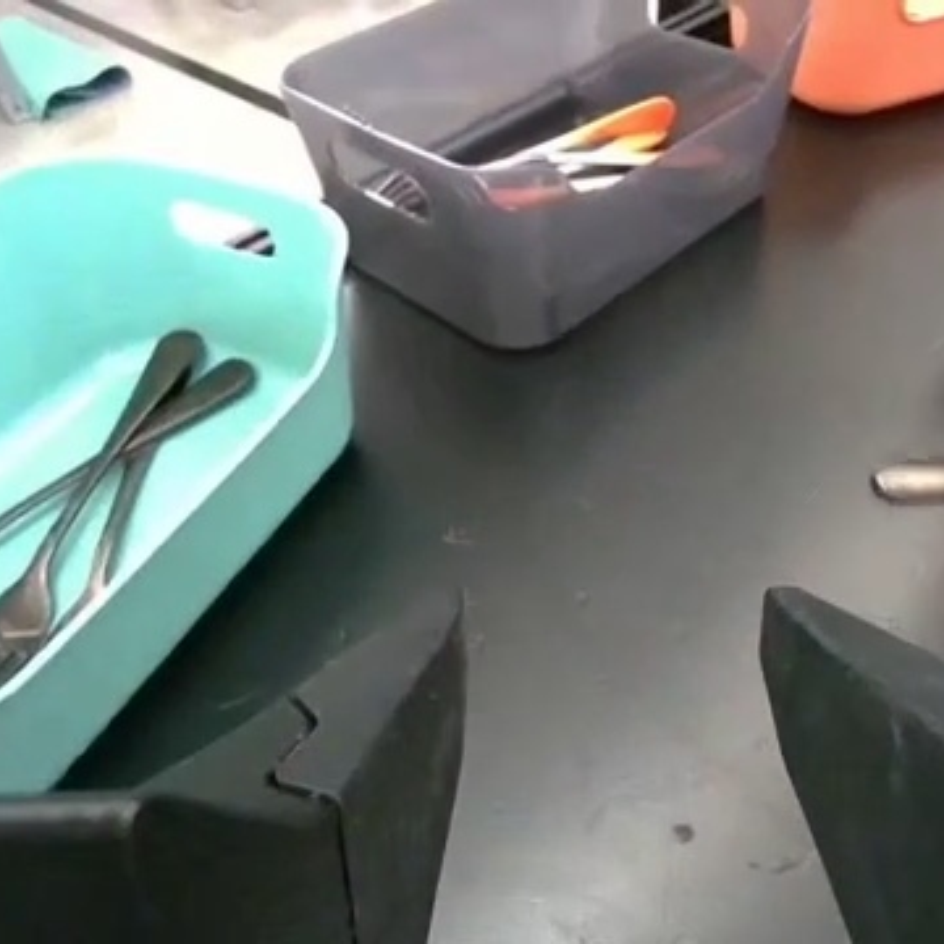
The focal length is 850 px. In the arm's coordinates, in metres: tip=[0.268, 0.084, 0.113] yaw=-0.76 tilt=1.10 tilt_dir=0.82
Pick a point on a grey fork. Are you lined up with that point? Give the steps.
Grey fork: pixel (14, 628)
Going straight down, the gripper lands at: (600, 917)
Offset right in the image ~ -0.174 m
Offset up in the image ~ 0.083 m
Image right, in the arm's axes = (cos(yaw), sin(yaw)) = (cos(-0.76), sin(-0.76)) = (0.725, -0.689)
Image up, in the arm's axes = (-sin(yaw), cos(yaw)) = (0.689, 0.725)
Move = offset right * image right + offset up * image up = -0.174 * (0.725, -0.689) + 0.083 * (0.689, 0.725) = (-0.069, 0.180) m
Goal = tip + move = (0.268, 0.084) + (-0.069, 0.180) = (0.199, 0.264) m
Distance to move = sqrt((-0.069)**2 + 0.180**2) = 0.193 m
Lined up (within 0.02 m)? 0.193 >= 0.02, so no
